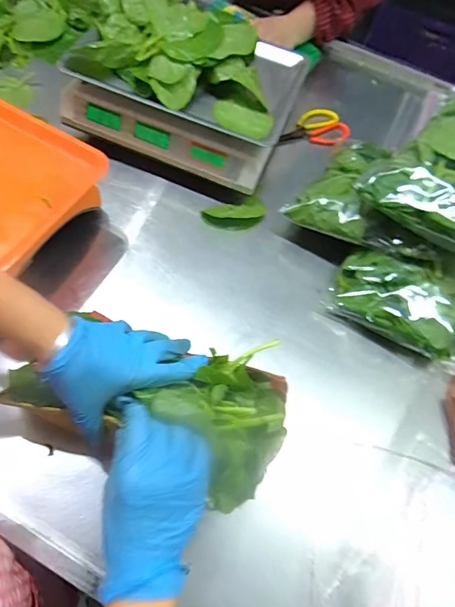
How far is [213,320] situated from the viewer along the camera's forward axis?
560 millimetres

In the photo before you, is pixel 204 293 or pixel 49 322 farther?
pixel 204 293

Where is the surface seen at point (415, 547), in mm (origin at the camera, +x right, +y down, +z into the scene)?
(196, 271, 457)

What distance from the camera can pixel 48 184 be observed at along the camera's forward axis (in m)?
0.456

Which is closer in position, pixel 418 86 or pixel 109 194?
pixel 109 194

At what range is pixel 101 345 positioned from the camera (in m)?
0.352

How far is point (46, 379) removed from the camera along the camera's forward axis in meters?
0.323

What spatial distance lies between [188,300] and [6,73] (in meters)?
0.572

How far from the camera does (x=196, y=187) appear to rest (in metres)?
0.655

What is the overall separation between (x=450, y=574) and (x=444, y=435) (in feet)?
0.510

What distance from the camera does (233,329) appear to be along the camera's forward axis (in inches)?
22.07

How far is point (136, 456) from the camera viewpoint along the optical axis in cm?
28.8

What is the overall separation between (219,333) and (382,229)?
0.265 metres

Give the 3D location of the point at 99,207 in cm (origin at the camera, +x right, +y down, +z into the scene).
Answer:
(-20.3, -14.2, 58.8)

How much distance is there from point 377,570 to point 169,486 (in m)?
0.294

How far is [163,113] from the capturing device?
586 millimetres

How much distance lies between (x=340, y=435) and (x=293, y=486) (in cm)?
9.0

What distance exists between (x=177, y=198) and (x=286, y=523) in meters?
0.488

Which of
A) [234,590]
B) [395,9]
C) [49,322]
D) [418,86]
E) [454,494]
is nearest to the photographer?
[49,322]

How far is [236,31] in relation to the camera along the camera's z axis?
0.625m

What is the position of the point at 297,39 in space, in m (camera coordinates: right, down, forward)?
(0.129, -0.548, 0.903)

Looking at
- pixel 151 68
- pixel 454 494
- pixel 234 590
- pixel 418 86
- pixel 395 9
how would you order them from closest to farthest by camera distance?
pixel 234 590, pixel 454 494, pixel 151 68, pixel 418 86, pixel 395 9
